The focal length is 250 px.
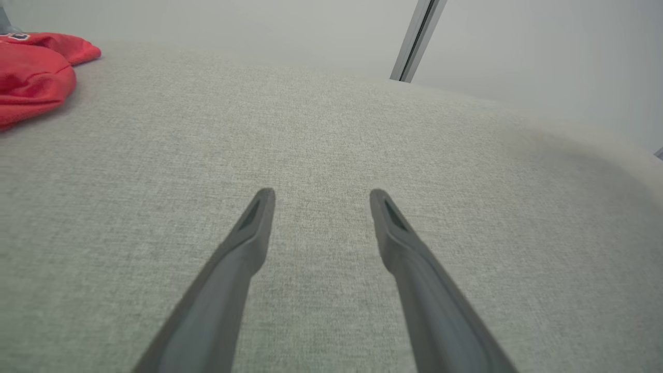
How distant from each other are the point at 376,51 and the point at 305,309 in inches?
26.50

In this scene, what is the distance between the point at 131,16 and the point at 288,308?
0.779 metres

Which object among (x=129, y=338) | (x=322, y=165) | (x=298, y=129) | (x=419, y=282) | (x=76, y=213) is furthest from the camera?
(x=298, y=129)

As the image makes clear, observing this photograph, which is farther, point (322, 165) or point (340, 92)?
point (340, 92)

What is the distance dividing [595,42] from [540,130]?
0.623 meters

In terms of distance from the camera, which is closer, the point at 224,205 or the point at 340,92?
the point at 224,205

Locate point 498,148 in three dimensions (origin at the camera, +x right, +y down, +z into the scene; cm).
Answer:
(18.1, -3.3, 27.1)

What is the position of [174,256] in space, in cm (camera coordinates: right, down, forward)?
(-8.1, 4.1, 13.0)

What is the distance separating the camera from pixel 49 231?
0.411 feet

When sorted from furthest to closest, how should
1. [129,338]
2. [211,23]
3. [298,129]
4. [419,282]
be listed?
[211,23] > [298,129] > [129,338] > [419,282]

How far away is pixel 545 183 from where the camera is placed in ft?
0.791

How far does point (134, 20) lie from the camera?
579mm

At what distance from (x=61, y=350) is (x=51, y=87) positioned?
19.1 cm

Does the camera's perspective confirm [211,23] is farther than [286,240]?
Yes

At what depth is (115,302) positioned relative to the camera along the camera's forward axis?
0.111m

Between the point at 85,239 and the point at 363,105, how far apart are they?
263 millimetres

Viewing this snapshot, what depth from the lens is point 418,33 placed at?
64.6 centimetres

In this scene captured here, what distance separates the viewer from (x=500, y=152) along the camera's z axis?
0.267 meters

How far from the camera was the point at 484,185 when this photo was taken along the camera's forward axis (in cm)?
21.9

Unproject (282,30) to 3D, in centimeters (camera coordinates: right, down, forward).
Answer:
(-11.8, -36.1, 61.1)

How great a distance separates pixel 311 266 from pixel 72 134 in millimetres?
198

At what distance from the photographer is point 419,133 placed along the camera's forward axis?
0.864 ft

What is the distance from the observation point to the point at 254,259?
8.1 cm
